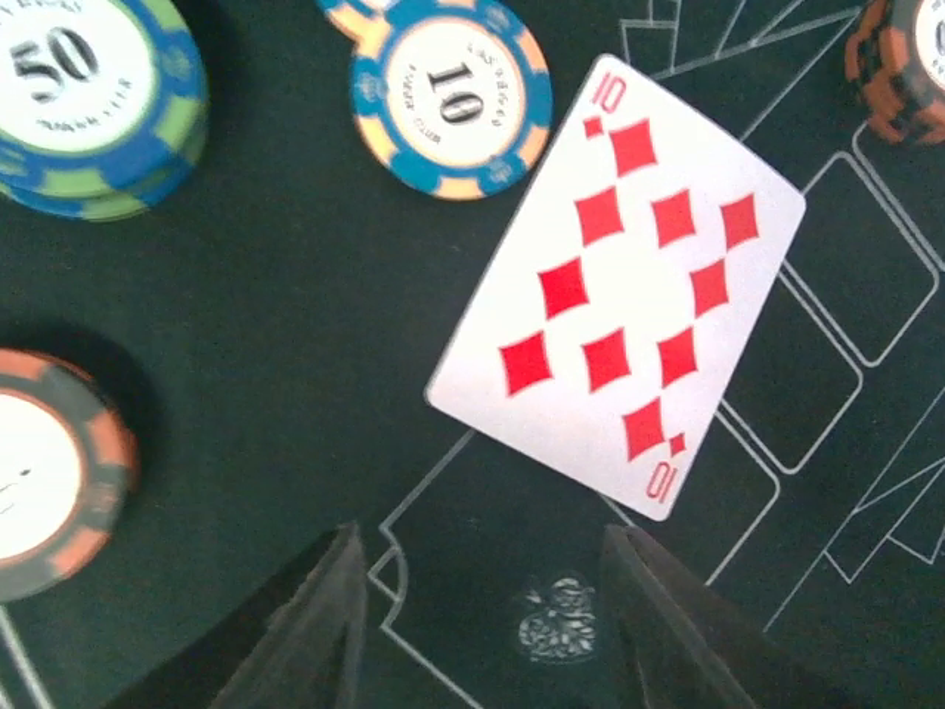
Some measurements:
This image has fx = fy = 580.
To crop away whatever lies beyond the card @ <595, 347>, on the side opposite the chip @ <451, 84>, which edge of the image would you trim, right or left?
right
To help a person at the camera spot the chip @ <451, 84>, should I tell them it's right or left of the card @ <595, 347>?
left
